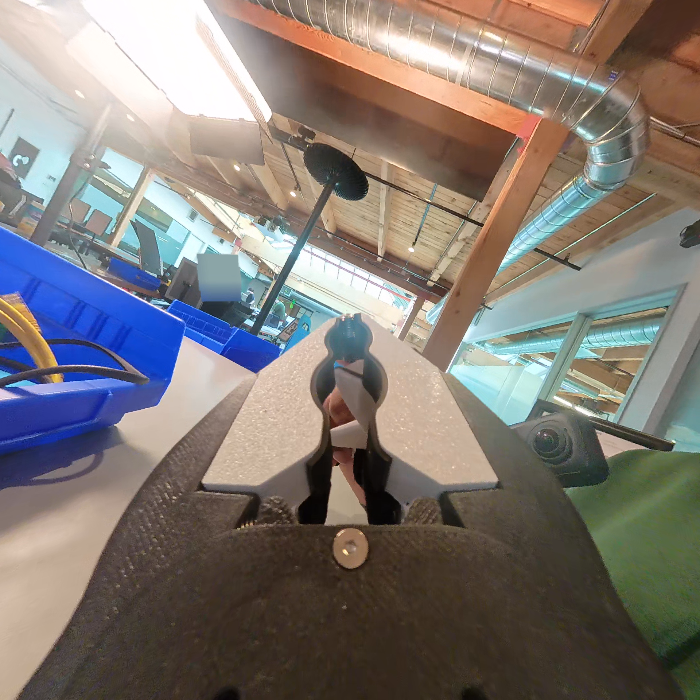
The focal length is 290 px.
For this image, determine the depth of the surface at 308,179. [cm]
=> 497.7 cm
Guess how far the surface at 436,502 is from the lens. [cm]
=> 6.1 cm
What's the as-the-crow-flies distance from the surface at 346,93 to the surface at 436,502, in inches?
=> 112.3 in
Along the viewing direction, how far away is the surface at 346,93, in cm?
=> 216.4 cm
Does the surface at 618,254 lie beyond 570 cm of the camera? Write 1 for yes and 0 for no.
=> 0
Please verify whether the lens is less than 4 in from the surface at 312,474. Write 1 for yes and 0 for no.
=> 1
